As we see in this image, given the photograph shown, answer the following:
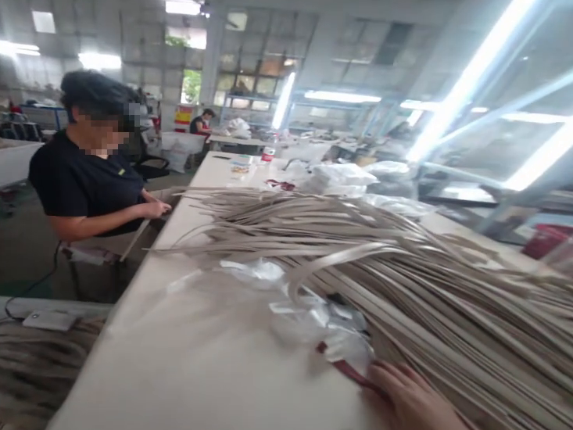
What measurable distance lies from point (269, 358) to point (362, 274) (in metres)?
0.299

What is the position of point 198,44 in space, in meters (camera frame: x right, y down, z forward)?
(-2.554, -6.794, 6.810)

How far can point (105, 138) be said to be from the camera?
712 millimetres

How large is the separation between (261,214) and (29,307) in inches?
35.04

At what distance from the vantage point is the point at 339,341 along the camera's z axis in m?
0.466

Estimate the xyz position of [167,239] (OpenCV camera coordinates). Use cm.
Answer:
(-33.2, 9.3, 63.5)

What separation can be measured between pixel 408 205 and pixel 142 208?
1.209m

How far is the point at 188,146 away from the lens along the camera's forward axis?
12.931 feet

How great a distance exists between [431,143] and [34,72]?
10.216m

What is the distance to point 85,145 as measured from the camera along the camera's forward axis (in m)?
0.608

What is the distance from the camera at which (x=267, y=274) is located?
1.724ft

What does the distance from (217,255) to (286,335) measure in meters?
0.259

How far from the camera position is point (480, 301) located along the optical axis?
628 mm

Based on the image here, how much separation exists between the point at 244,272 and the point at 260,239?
0.142 m

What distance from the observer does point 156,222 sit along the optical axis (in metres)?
0.994

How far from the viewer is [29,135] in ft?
9.679

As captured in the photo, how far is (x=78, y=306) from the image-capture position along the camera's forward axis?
703mm

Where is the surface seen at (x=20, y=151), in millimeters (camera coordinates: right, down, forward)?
(-2079, -689, 1416)
